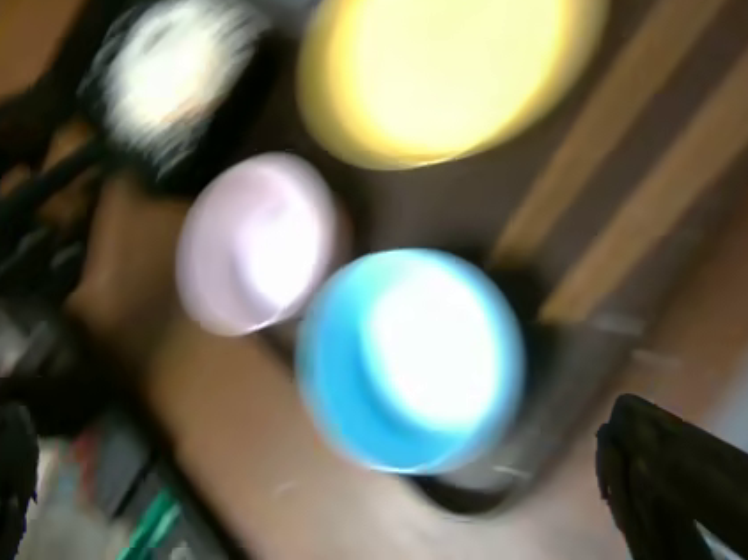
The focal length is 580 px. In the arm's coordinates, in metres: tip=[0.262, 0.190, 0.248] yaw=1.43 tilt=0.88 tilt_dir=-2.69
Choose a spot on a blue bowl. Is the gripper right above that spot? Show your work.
Blue bowl: pixel (412, 358)
Where the gripper would land: (580, 417)
Error right in the image ≈ -0.094 m
Error up in the image ≈ 0.033 m
Image right, in the arm's axes = (cos(yaw), sin(yaw)) = (cos(1.43), sin(1.43)) = (0.140, 0.990)
Image up, in the arm's axes = (-sin(yaw), cos(yaw)) = (-0.990, 0.140)
Move = error right · image right + error up · image up = -0.094 · (0.140, 0.990) + 0.033 · (-0.990, 0.140) = (-0.046, -0.088) m
Goal = tip + move = (0.262, 0.190) + (-0.046, -0.088) = (0.216, 0.102) m
Length of the move = √((-0.046)² + (-0.088)²) = 0.099 m
Lined up (within 0.02 m)? 0.099 ≥ 0.02, so no
